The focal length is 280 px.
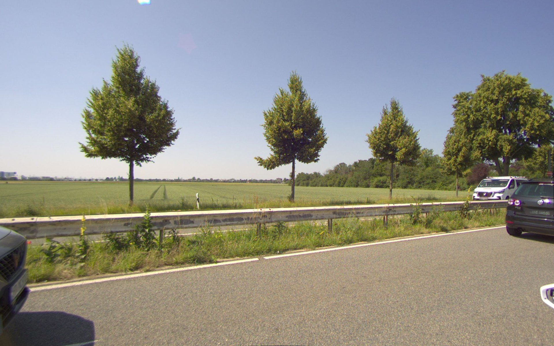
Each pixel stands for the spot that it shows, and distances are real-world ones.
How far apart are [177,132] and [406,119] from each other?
899 inches

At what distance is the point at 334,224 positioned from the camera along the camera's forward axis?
23.3ft

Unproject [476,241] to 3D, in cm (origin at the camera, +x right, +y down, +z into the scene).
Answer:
(474, 153, 682)

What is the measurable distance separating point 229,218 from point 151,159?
15419 millimetres

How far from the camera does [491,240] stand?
695cm

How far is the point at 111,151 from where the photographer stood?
680 inches

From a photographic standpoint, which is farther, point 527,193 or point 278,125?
point 278,125

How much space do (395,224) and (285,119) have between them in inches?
752

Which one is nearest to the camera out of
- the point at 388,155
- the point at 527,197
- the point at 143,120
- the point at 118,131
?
the point at 527,197

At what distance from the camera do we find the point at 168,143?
19.5 meters

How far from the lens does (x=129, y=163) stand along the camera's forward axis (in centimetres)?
1827

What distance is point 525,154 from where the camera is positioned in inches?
1723

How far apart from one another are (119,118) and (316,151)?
15.3 metres

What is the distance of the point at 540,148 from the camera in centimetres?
4838

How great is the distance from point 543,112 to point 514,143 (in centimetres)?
495

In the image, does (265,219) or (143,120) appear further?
(143,120)

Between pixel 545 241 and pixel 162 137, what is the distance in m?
18.3

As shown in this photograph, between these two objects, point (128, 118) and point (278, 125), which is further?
point (278, 125)

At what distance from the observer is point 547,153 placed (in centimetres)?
4741

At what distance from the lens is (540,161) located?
4983 centimetres

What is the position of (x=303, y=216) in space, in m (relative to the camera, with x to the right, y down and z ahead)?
(0.56, 0.93, 6.60)

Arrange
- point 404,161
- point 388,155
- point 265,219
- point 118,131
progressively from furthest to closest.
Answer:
point 388,155 > point 404,161 > point 118,131 > point 265,219

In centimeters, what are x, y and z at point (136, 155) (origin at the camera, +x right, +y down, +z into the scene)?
(-892, -119, 1772)
